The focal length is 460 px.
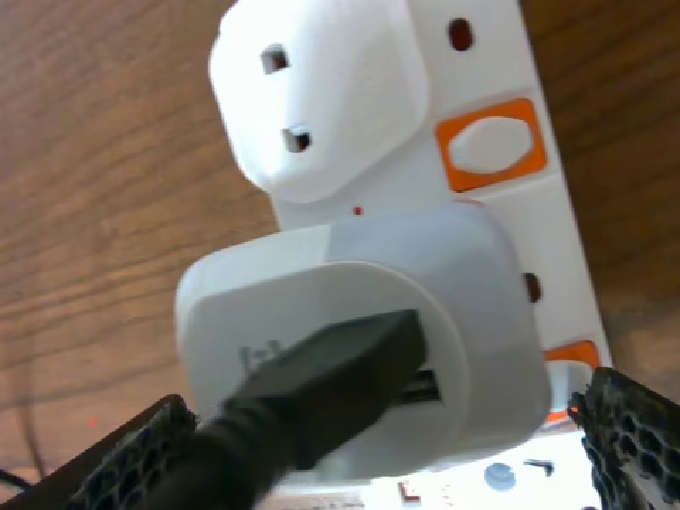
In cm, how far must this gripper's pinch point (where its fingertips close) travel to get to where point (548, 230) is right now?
5.5

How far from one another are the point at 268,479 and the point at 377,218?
4.9 cm

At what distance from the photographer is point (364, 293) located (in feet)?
0.234

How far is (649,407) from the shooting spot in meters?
0.068

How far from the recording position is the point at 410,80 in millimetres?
93

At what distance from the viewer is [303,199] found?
4.20 inches

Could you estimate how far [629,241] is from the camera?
0.108m

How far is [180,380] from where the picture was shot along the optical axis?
6.51 inches

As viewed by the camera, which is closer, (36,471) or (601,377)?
(601,377)

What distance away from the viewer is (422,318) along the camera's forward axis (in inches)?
2.69

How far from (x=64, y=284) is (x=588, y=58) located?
186 millimetres

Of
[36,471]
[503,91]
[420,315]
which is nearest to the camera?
[420,315]

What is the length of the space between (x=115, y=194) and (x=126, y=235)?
0.047 ft

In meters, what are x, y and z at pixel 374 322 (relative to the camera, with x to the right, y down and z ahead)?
(0.005, 0.010, 0.065)

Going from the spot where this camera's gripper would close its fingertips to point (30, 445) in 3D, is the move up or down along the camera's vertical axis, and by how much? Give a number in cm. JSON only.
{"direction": "down", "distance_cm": 4.4}

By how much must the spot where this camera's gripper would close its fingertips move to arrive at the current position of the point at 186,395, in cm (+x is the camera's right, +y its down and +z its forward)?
(-6.0, 1.5, 7.0)

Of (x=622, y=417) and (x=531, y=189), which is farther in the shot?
(x=531, y=189)

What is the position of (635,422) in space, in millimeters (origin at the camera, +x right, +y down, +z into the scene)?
(46, 26, 67)

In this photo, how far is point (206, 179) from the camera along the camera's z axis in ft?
0.486

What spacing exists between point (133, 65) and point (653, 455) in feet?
0.549

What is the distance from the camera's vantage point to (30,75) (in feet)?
0.546

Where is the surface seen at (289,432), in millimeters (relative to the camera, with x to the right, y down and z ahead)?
(-5, 16, 43)

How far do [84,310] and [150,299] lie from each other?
31 mm

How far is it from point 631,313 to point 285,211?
9.0 centimetres

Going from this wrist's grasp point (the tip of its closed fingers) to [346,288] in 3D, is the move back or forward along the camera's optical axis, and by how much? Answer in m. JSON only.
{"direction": "back", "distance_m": 0.022}

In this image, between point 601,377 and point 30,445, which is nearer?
point 601,377

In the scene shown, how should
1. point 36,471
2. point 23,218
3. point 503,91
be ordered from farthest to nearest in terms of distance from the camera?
point 36,471, point 23,218, point 503,91
